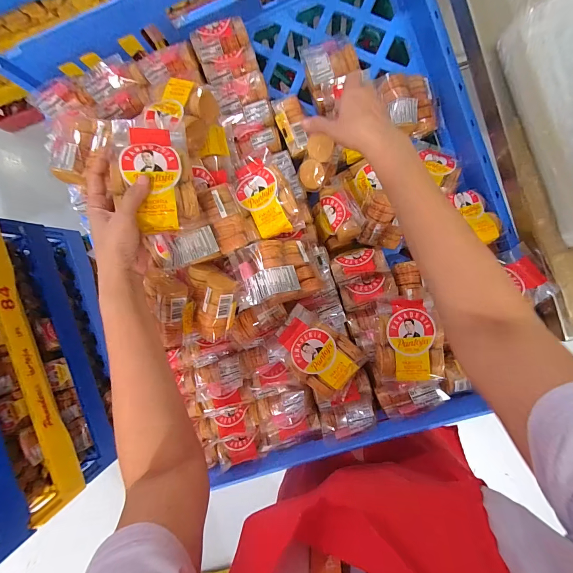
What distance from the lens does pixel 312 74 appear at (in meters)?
0.528

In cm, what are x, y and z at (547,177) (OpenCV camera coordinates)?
(32.4, -13.6, 39.5)

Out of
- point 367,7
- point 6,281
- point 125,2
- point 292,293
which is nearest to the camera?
point 292,293

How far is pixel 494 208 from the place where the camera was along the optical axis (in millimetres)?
479

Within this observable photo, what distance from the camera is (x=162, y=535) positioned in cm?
25.0

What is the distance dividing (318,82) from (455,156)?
0.261 m

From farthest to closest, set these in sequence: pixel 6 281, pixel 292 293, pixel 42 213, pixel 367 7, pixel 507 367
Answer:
pixel 42 213
pixel 6 281
pixel 367 7
pixel 292 293
pixel 507 367

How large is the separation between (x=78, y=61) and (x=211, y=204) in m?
0.383

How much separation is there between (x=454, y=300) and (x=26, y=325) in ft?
3.159

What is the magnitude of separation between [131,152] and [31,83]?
0.337 m

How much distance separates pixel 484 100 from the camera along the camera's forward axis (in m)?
0.440

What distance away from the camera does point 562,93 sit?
1.186ft

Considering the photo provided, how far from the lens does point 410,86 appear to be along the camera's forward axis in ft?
1.660

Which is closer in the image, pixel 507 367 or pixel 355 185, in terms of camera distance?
pixel 507 367

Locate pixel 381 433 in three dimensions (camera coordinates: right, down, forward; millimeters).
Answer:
(133, 207, 446)

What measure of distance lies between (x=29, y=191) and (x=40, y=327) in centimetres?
99.3

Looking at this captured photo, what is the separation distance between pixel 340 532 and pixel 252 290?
0.280m

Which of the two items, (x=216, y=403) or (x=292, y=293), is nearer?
(x=292, y=293)

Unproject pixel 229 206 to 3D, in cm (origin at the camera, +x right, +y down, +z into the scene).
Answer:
(-7.5, -10.5, 41.8)

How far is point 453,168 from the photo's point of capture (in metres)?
0.499

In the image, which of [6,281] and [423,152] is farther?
[6,281]

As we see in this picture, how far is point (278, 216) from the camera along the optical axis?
44.1cm

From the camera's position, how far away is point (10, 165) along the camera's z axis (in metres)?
1.410
